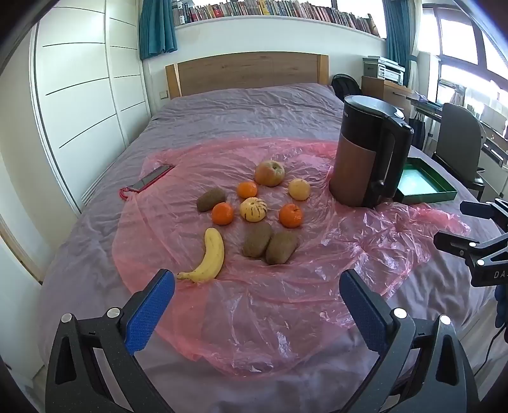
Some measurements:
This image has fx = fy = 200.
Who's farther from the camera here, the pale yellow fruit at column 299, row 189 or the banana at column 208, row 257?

The pale yellow fruit.

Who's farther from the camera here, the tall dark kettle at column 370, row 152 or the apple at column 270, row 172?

The apple.

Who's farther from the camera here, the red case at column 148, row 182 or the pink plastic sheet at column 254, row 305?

The red case.

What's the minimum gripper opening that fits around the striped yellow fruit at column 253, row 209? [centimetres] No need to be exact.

5 centimetres.

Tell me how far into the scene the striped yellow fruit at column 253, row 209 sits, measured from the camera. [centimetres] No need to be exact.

37 centimetres.

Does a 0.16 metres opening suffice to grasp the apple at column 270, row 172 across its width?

Yep.

